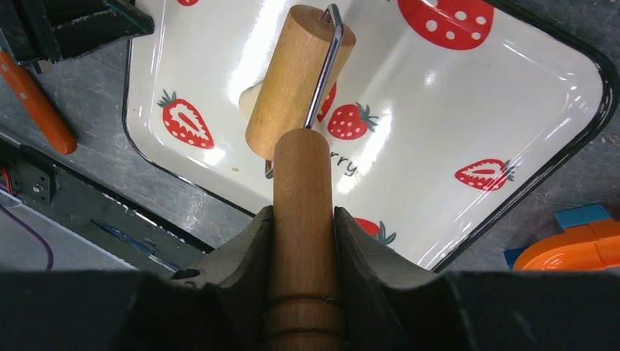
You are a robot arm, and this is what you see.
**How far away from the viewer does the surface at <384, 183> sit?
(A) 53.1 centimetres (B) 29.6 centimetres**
B

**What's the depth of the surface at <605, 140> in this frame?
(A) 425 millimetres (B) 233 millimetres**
B

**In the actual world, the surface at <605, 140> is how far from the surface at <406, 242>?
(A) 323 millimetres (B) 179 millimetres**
B

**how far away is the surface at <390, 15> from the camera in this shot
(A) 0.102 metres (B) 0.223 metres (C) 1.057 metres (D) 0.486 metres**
B

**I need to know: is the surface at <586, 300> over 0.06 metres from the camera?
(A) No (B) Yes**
A

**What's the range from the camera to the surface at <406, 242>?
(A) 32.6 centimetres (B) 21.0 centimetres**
A

